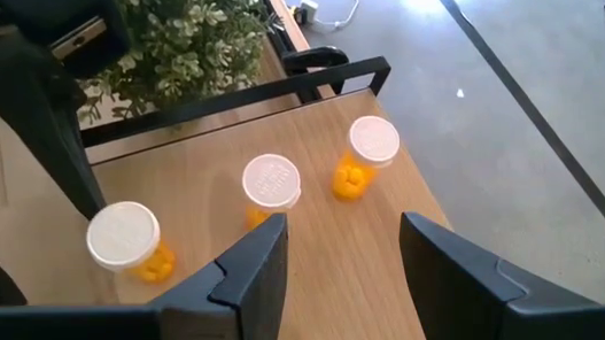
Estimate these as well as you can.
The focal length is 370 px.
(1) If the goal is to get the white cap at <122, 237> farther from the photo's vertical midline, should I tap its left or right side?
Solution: right
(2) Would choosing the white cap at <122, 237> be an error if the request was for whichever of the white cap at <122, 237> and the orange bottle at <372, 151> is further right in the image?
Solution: yes
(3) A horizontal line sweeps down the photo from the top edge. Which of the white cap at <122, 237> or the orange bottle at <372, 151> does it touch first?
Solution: the orange bottle
